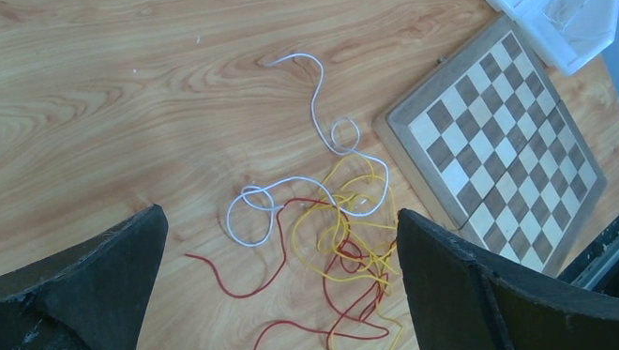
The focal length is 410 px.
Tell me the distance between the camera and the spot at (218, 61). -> approximately 35.8 cm
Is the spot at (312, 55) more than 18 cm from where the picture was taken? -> yes
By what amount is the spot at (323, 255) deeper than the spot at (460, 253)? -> approximately 27.5 cm
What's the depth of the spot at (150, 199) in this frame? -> approximately 31.0 cm
